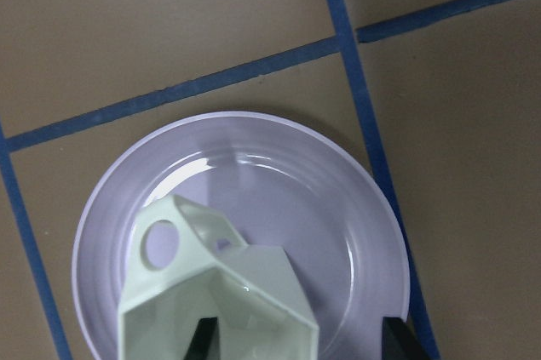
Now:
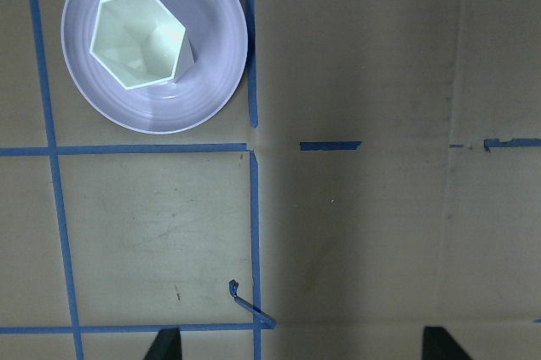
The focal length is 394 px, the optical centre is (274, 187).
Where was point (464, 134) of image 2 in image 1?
out of view
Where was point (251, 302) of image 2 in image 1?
out of view
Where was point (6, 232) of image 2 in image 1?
out of view
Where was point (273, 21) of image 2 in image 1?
[432, 186]
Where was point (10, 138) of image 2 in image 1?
out of view
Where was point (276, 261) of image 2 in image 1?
out of view
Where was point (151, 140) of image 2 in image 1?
out of view
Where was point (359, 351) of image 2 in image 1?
out of view
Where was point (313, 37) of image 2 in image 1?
[514, 196]
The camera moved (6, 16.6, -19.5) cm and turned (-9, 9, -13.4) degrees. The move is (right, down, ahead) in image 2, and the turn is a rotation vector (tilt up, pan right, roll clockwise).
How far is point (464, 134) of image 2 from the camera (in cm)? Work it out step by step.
Match in image 1: out of view, so can't triangulate
Depth: about 47.6 cm
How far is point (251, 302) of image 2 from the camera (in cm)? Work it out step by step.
Match in image 1: out of view, so can't triangulate
Depth: about 52.0 cm
